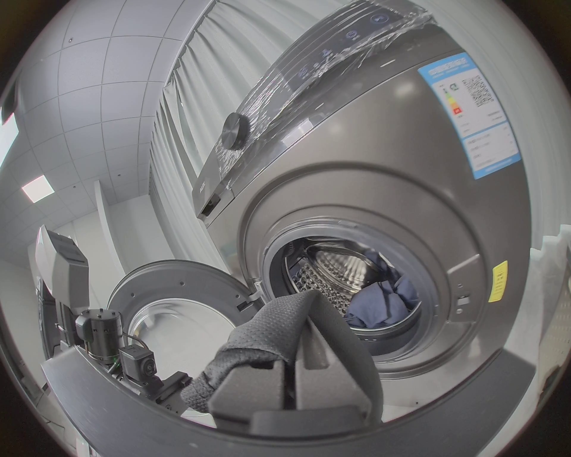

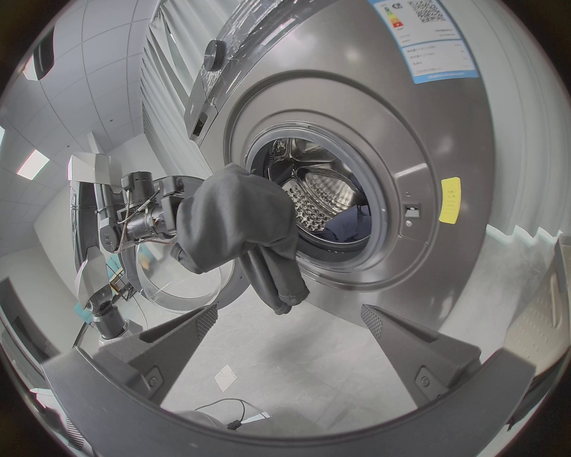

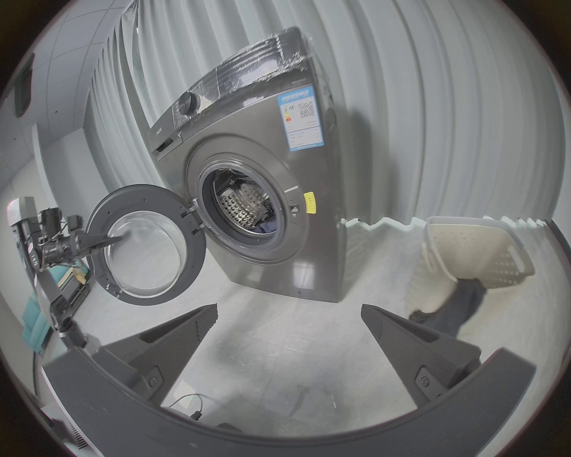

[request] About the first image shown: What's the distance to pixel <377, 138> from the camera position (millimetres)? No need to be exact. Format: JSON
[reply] {"answer_mm": 120}
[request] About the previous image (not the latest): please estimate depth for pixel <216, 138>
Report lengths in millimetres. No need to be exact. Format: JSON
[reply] {"answer_mm": 322}
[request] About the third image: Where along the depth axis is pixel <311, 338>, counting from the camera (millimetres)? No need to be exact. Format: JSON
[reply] {"answer_mm": 514}
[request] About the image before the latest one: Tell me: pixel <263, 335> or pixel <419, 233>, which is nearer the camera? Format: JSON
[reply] {"answer": "pixel <419, 233>"}
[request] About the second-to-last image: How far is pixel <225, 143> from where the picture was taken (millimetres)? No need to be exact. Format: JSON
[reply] {"answer_mm": 314}
